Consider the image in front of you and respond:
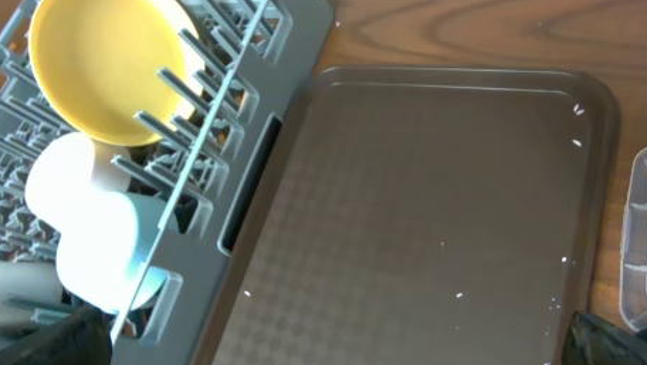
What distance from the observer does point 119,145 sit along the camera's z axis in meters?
0.50

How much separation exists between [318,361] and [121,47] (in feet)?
1.23

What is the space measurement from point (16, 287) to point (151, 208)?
0.18m

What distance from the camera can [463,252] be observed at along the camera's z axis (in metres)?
0.37

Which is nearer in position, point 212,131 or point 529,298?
point 529,298

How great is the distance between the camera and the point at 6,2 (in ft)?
2.80

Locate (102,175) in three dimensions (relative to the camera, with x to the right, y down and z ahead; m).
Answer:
(-0.228, -0.007, 0.479)

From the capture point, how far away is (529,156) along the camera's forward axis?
37.5cm

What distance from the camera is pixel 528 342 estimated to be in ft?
1.06

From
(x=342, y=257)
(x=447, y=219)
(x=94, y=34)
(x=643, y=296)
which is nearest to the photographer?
(x=643, y=296)

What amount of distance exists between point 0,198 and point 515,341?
689 millimetres

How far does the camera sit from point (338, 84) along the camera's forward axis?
1.616 feet

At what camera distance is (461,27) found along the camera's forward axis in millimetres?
460

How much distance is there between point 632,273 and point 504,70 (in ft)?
0.66

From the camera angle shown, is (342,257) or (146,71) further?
(146,71)

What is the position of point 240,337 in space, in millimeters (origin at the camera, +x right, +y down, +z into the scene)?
(-75, 141, 420)

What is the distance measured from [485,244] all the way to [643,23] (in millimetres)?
233

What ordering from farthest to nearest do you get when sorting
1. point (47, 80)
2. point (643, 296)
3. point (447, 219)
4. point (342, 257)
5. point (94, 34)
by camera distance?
point (94, 34) → point (47, 80) → point (342, 257) → point (447, 219) → point (643, 296)

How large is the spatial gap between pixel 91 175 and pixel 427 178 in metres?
0.33

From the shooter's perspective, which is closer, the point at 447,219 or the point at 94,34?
the point at 447,219

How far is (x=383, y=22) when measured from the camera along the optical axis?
507mm

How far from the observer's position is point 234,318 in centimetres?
43.0

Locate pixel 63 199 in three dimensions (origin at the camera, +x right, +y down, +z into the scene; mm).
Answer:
(-263, 17, 467)
